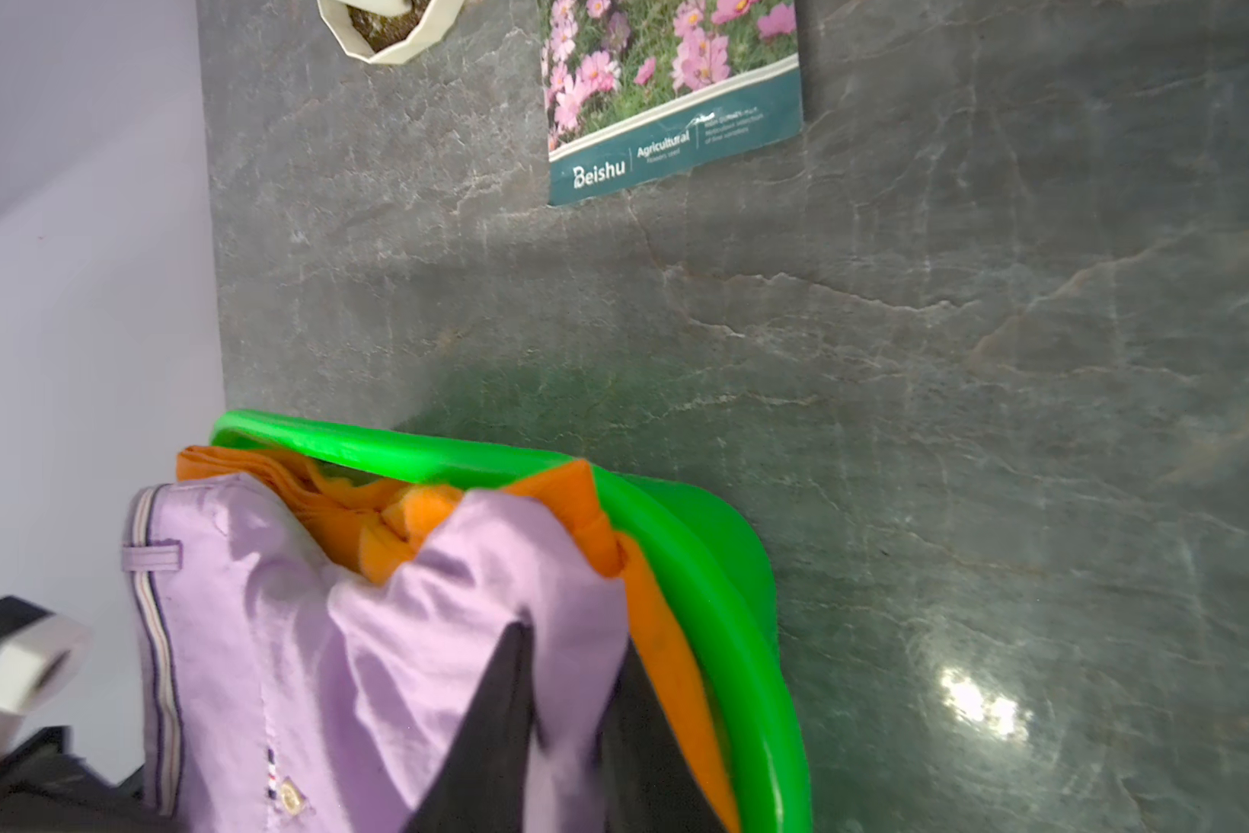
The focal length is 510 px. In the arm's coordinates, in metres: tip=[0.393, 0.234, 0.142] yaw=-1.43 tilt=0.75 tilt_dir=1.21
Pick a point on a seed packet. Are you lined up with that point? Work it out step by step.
Seed packet: pixel (671, 54)
Going straight down, the gripper lands at: (776, 474)
Offset right in the image: about -0.042 m
Offset up in the image: about 0.146 m
Image right, in the arm's axes = (cos(yaw), sin(yaw)) = (cos(-1.43), sin(-1.43)) = (0.140, -0.990)
Image up, in the arm's axes = (-sin(yaw), cos(yaw)) = (0.990, 0.140)
Move = offset right * image right + offset up * image up = -0.042 * (0.140, -0.990) + 0.146 * (0.990, 0.140) = (0.139, 0.062) m
Target = tip + move = (0.393, 0.234) + (0.139, 0.062) = (0.532, 0.296) m
Length of the move = sqrt(0.139^2 + 0.062^2) = 0.152 m
Lined up (within 0.02 m)? 0.152 >= 0.02, so no
